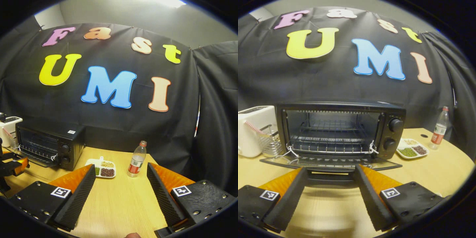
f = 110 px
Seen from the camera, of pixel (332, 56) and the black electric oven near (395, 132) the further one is pixel (332, 56).
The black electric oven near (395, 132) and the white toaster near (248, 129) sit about 454 millimeters from each other.
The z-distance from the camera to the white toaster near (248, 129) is 196 millimeters.
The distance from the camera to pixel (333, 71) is 524 millimeters.
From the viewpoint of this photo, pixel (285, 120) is 239 millimeters away.
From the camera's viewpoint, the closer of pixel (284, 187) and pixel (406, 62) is pixel (284, 187).
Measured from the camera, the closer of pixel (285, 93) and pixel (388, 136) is pixel (388, 136).
